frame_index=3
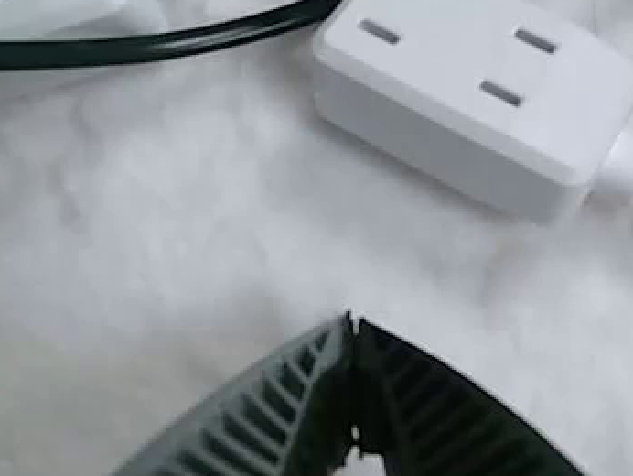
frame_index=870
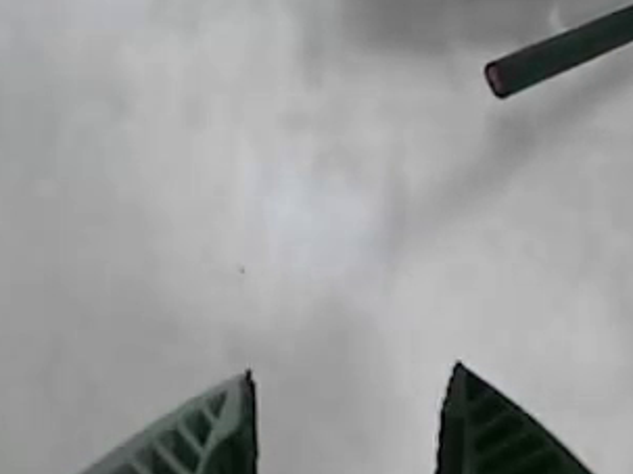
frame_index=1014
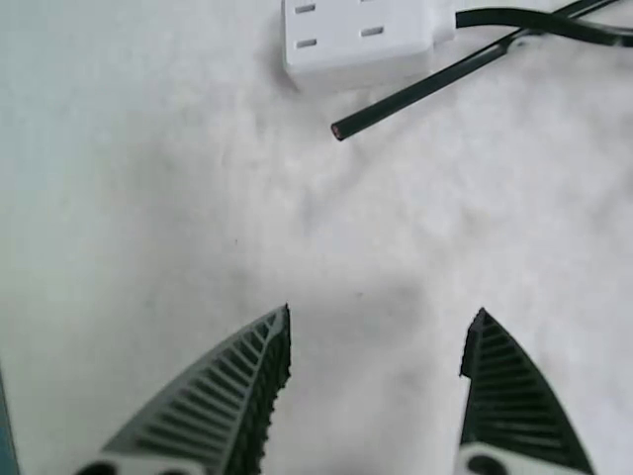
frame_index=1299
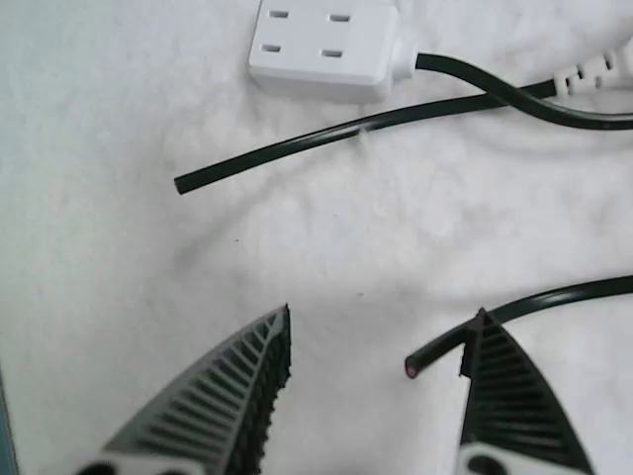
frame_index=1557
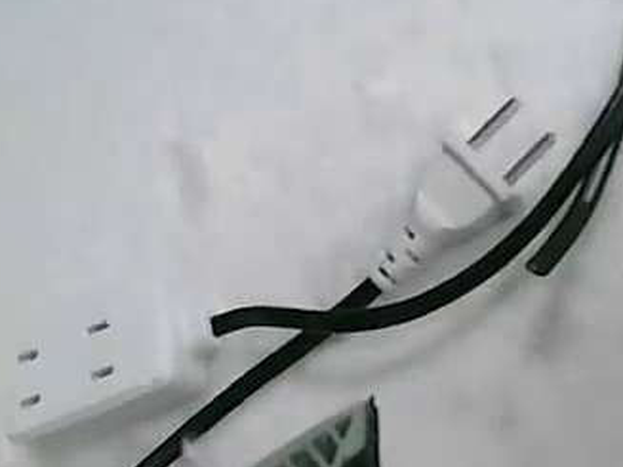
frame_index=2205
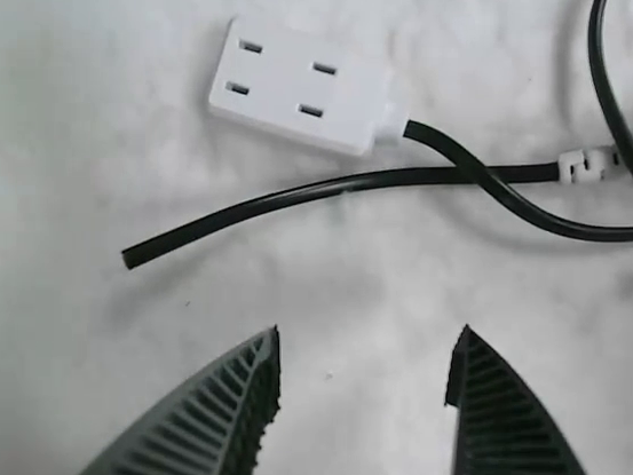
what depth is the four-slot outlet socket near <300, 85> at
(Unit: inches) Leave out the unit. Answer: 5.5
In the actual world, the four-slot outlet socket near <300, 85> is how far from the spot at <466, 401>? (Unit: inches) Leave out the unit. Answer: 3.5
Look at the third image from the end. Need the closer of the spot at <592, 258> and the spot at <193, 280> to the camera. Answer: spot at <592, 258>
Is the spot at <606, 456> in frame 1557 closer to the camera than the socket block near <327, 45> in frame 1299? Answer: no
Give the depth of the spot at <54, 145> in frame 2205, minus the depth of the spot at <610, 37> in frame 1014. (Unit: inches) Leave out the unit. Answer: 1.4
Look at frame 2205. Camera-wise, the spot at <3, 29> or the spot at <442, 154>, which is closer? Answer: spot at <442, 154>
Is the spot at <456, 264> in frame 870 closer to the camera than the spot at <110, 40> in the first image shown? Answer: no
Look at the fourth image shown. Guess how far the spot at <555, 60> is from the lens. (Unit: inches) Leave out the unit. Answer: 5.5
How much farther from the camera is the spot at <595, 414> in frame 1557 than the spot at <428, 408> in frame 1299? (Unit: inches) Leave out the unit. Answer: 1.2
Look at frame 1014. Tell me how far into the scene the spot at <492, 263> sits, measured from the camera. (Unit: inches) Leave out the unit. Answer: 5.5
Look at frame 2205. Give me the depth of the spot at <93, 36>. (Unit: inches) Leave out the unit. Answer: 6.5
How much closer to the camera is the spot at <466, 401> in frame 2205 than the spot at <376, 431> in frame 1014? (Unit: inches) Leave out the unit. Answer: 1.8
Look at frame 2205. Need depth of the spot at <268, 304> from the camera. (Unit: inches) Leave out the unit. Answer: 6.2
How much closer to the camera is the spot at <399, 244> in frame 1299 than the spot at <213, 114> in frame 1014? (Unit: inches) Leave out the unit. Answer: 0.9
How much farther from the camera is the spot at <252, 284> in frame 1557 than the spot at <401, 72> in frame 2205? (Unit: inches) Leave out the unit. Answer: 2.7
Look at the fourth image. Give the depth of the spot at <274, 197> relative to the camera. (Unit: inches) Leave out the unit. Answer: 6.4
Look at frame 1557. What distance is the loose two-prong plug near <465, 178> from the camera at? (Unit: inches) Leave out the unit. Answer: 7.7
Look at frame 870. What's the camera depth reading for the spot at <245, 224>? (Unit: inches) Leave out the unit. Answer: 6.8
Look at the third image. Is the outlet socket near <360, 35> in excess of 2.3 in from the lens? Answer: yes
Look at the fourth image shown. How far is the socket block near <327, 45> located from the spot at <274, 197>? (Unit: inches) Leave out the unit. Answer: 2.1
